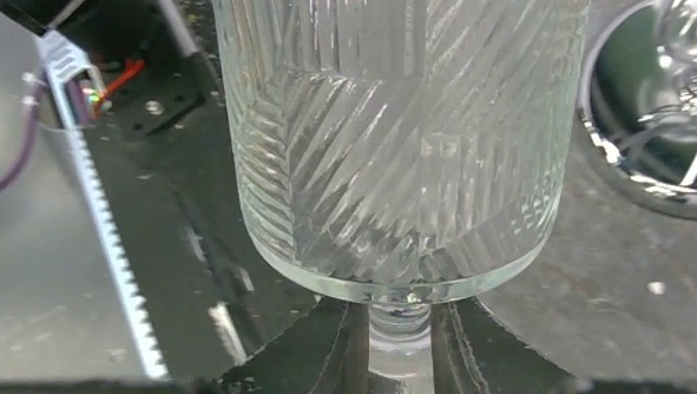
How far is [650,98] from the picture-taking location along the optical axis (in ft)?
1.101

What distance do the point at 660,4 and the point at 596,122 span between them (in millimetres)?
88

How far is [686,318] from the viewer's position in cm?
30.3

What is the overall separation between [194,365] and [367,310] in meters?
0.314

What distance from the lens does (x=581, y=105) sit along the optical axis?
0.349 meters

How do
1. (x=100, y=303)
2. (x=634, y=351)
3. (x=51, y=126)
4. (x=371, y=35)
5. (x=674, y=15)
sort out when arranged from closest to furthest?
(x=371, y=35) < (x=634, y=351) < (x=674, y=15) < (x=100, y=303) < (x=51, y=126)

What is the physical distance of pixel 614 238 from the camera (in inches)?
13.01

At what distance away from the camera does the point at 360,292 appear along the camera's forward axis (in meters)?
0.105

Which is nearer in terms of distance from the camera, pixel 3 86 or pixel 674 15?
pixel 674 15

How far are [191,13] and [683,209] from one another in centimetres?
40.9

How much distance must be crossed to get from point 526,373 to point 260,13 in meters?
0.064

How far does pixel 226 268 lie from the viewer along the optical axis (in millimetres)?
414

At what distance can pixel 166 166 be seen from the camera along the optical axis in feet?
1.513

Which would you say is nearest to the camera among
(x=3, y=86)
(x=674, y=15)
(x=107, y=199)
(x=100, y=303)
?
(x=674, y=15)

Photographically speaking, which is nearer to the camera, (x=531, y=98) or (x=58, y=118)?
(x=531, y=98)

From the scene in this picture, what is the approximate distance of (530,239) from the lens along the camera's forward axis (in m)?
0.107

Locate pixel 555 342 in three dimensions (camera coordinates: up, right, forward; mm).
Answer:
(-81, 116, 323)

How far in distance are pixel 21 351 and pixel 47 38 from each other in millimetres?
284

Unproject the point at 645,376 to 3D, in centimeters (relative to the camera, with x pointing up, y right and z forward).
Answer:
(-9.5, 15.7, 30.1)

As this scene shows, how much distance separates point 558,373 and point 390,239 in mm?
34

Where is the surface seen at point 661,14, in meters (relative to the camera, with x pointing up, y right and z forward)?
(0.112, 0.192, 0.349)

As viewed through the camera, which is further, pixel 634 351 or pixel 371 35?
pixel 634 351

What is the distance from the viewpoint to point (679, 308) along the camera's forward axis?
1.002ft
